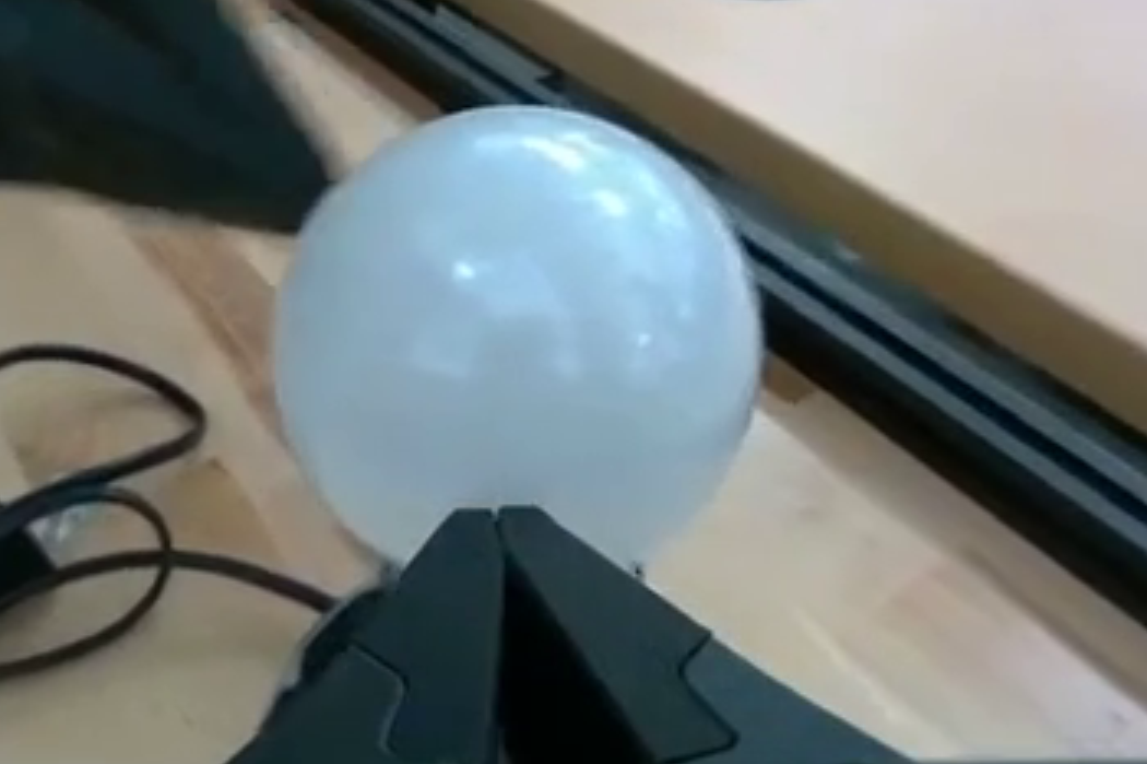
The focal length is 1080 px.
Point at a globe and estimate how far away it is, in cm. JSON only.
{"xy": [519, 326], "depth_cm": 11.9}
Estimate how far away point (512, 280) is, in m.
0.121
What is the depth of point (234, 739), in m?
0.232
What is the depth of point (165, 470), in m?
0.289
